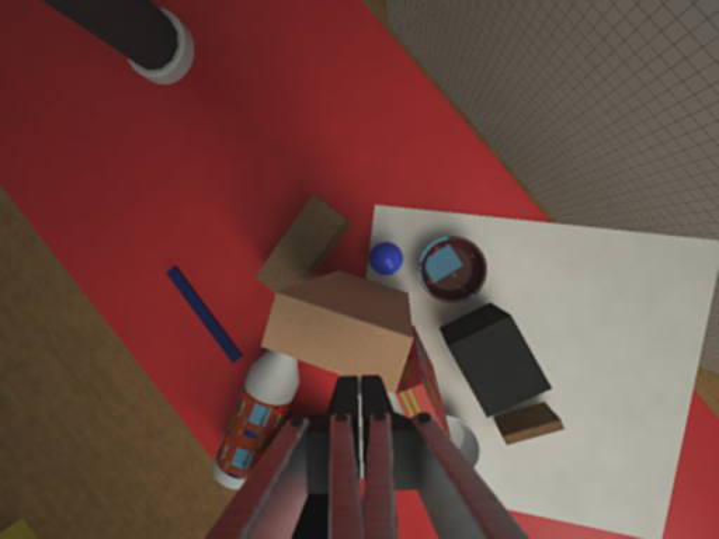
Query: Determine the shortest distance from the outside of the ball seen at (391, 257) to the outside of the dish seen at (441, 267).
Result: Roughly 1.9 cm.
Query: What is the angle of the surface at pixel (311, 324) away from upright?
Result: Roughly 90 deg.
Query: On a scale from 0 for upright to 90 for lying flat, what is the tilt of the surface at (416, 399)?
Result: Roughly 90 deg.
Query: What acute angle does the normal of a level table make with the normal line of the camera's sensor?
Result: Roughly 9 deg.
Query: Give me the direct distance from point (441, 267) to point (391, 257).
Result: Roughly 7.4 cm.
